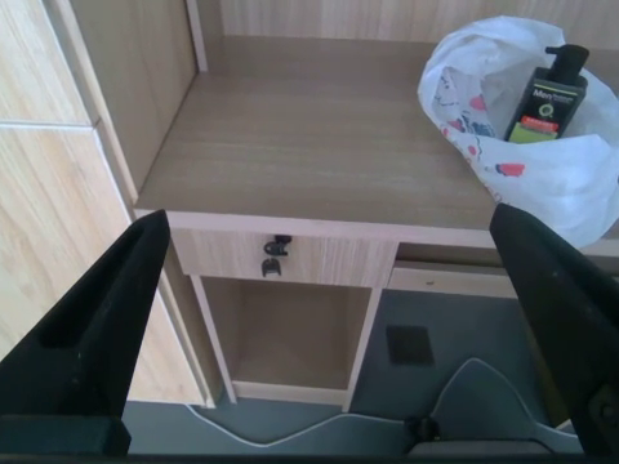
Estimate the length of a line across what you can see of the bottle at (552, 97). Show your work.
Physical size ≈ 6.4 cm
Edges: (527, 85), (576, 109)
Apparent size = √((576 − 527)² + (109 − 85)²) = 55 px
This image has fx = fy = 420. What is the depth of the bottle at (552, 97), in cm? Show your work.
Depth = focal length × physical size / apparent size = 420 × 6.4 / 55 = 48.9 cm
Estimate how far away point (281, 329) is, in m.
1.008
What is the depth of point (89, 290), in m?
0.094
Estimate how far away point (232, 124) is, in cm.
58.9
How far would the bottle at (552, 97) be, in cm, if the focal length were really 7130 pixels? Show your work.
Depth = focal length × physical size / apparent size = 7130 × 6.4 / 55 = 829.7 cm
